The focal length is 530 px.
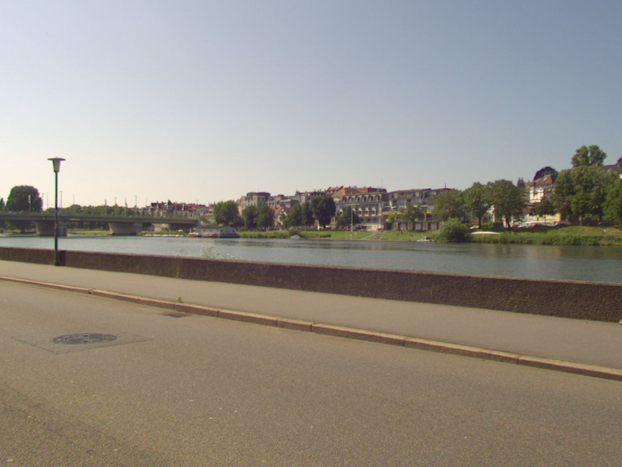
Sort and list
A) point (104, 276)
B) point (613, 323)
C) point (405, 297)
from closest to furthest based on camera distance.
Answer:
point (613, 323) → point (405, 297) → point (104, 276)

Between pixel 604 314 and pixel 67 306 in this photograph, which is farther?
pixel 67 306

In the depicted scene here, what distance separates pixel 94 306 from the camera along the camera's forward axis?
10495 mm

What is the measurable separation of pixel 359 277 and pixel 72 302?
20.0 feet

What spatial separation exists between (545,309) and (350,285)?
3773 millimetres

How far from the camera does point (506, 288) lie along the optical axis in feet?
30.6

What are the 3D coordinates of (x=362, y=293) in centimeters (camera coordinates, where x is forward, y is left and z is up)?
(1106, -106, -120)

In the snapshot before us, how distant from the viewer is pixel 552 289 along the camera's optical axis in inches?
349

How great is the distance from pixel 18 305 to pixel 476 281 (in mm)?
8896

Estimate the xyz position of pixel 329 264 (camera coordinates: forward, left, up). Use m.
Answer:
(13.54, -0.47, -0.76)

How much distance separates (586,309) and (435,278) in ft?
8.17

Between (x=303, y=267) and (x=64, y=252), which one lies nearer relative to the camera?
(x=303, y=267)

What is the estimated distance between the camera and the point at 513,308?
30.3ft

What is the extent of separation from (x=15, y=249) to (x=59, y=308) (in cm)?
1412

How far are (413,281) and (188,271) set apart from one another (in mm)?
6808

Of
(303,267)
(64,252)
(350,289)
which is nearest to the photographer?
(350,289)

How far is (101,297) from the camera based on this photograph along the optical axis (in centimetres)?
1183

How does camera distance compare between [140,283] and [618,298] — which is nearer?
[618,298]

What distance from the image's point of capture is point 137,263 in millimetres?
16083

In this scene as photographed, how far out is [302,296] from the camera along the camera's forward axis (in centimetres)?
1132

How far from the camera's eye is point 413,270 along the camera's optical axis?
12464 millimetres

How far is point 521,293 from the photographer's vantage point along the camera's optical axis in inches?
360

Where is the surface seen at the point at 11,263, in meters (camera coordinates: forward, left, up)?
(21.69, 12.68, -1.26)
